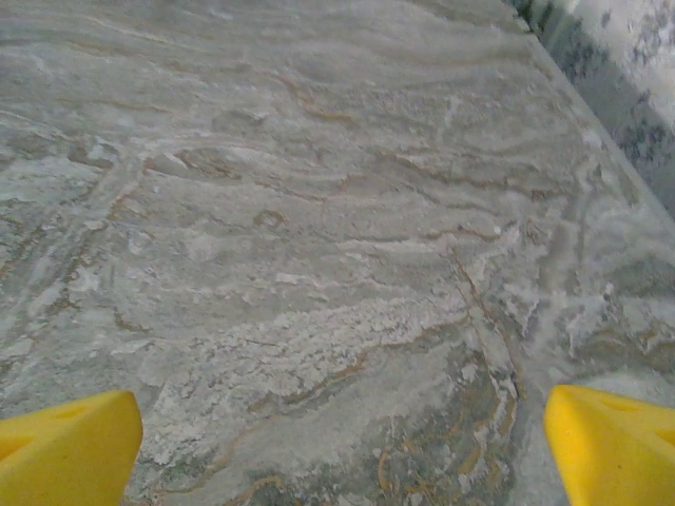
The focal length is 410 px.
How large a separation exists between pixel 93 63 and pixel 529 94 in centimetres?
30.6

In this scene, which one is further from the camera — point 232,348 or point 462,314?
point 462,314

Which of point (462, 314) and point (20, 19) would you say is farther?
point (20, 19)

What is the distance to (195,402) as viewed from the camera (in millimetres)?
159

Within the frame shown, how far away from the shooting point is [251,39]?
0.994 ft

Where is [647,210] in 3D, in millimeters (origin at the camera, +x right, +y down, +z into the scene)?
(190, -27, 251)

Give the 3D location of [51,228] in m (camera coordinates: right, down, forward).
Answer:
(-0.137, -0.012, 0.194)

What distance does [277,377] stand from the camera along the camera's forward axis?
168 mm

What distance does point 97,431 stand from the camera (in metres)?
0.080

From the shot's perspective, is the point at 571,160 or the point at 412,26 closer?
the point at 571,160

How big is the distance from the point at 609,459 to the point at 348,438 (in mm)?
102

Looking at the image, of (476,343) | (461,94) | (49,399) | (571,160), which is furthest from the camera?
(461,94)

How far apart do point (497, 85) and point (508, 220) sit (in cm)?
13.4

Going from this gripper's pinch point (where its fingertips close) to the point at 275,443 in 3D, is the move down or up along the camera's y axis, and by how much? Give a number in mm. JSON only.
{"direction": "down", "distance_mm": 36}

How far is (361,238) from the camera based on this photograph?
0.213 meters

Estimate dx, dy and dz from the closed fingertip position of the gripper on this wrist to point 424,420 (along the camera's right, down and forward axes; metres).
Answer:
(0.033, 0.032, 0.072)

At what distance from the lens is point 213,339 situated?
0.174 meters

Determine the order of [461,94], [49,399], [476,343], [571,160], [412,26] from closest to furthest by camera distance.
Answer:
[49,399]
[476,343]
[571,160]
[461,94]
[412,26]

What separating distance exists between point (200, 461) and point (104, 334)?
0.066 m

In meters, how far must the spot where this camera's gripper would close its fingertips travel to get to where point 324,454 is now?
0.073

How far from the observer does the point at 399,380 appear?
0.174m

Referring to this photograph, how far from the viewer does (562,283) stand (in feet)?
0.696

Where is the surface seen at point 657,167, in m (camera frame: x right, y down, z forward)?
(0.257, -0.070, 0.329)

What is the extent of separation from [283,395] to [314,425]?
1.7 cm

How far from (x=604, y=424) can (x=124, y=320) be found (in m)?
0.171

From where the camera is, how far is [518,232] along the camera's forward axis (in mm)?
228

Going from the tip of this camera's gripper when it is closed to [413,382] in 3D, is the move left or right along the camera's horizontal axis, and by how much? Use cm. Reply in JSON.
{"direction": "right", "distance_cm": 3.1}
